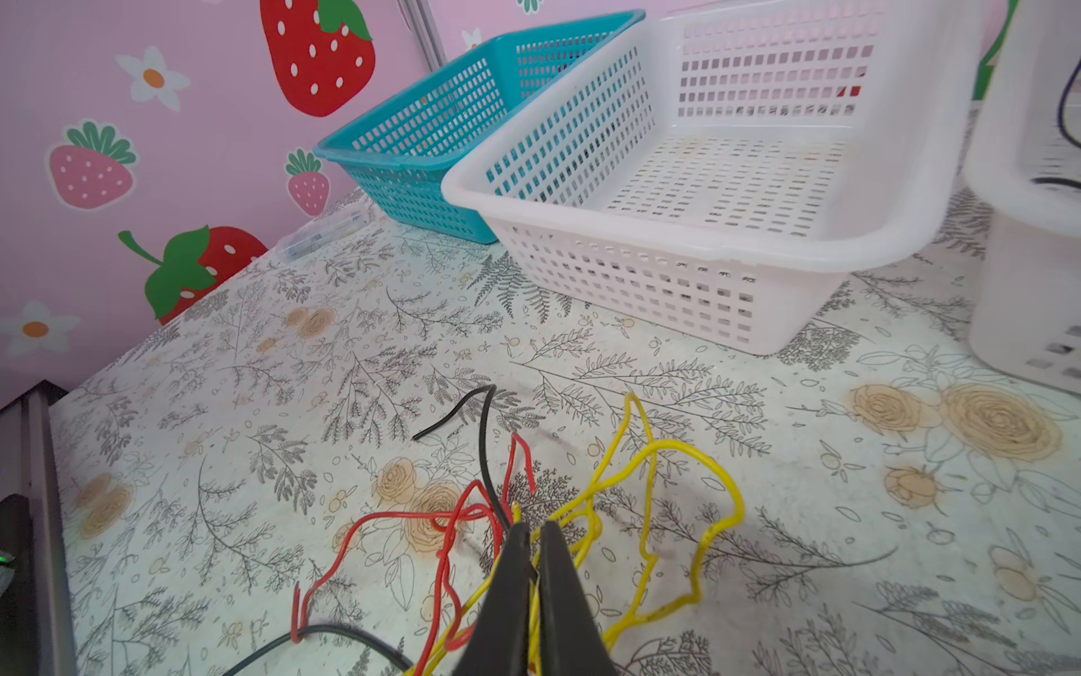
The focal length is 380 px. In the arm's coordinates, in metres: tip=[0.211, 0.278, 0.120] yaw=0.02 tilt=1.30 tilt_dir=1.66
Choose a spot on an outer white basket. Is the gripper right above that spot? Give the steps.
Outer white basket: at (733, 163)
Where the gripper would land: (594, 638)
Gap right in the picture ≈ 0.183 m
Gap up in the picture ≈ 0.333 m
Picture right, in the arm's axes = (cos(yaw), sin(yaw)) = (cos(0.02), sin(0.02)) = (1.000, 0.020)
Picture up, in the arm's axes = (-sin(yaw), cos(yaw)) = (-0.020, 1.000)
Move = gap right · picture right + gap up · picture up = 0.183 · (1.000, 0.020) + 0.333 · (-0.020, 1.000) = (0.176, 0.337) m
Goal = tip + move = (0.211, 0.278) + (0.176, 0.337) = (0.387, 0.615) m
Distance to move = √(0.176² + 0.337²) = 0.380 m
Lined up (within 0.02 m)? 0.380 ≥ 0.02, so no
